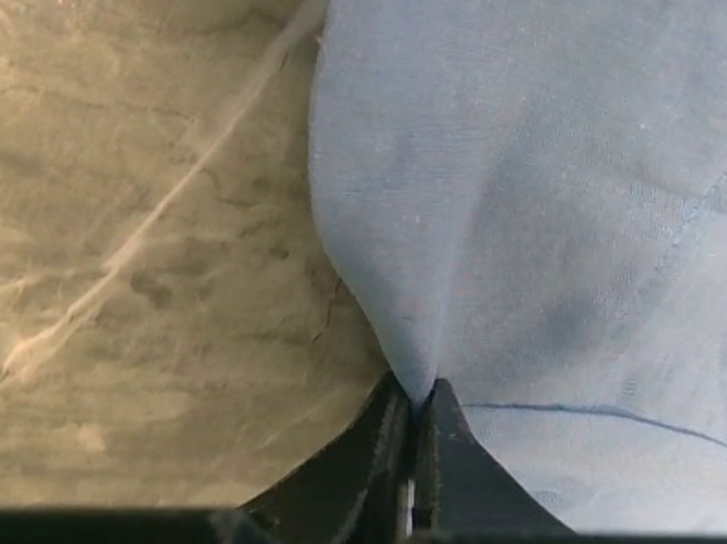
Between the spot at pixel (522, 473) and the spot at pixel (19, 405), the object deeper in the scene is the spot at pixel (522, 473).
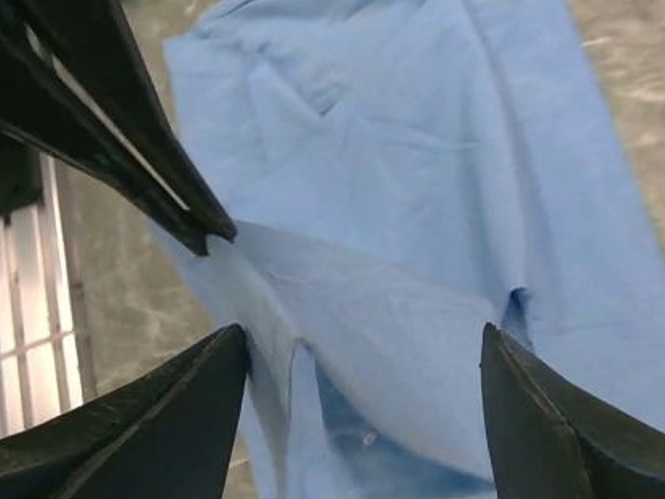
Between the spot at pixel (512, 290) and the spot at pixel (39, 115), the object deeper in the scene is the spot at pixel (512, 290).
